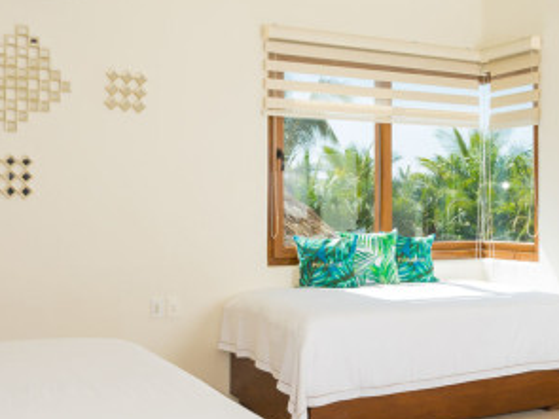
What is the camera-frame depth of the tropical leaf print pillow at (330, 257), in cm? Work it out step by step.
Opposite edges: (298, 260), (356, 260)
True size parallel to the image plane ≈ 32.3 cm
Size in the image = 356 - 298 = 58 px
Focal length ≈ 760 px
Depth = focal length * true size / size in the image = 760 * 32.3 / 58 = 423.2 cm
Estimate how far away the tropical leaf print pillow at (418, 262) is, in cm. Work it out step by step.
Opposite edges: (415, 236), (415, 283)
True size parallel to the image plane ≈ 27.6 cm
Size in the image = 283 - 236 = 47 px
Depth = focal length * true size / size in the image = 760 * 27.6 / 47 = 446.3 cm
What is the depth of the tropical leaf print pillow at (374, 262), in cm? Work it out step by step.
Opposite edges: (377, 232), (377, 285)
True size parallel to the image plane ≈ 30.2 cm
Size in the image = 285 - 232 = 53 px
Depth = focal length * true size / size in the image = 760 * 30.2 / 53 = 433.1 cm
